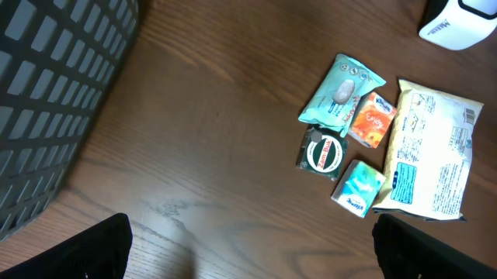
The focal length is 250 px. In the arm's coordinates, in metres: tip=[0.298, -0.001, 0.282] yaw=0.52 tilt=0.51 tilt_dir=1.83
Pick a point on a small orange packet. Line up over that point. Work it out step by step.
Small orange packet: pixel (377, 112)
Going straight down, the gripper lands at: (222, 168)
Error right in the image ≈ 0.231 m
Error up in the image ≈ 0.088 m
Image right, in the arm's axes = (cos(yaw), sin(yaw)) = (cos(0.52), sin(0.52)) = (0.868, 0.497)
Image up, in the arm's axes = (-sin(yaw), cos(yaw)) = (-0.497, 0.868)
Move = error right × image right + error up × image up = 0.231 × (0.868, 0.497) + 0.088 × (-0.497, 0.868) = (0.157, 0.191) m
New position = tip + move = (0.298, -0.001) + (0.157, 0.191) = (0.455, 0.190) m
Length of the move = √(0.157² + 0.191²) = 0.247 m
Lined up to begin with (within 0.02 m)? 0.247 ≥ 0.02, so no
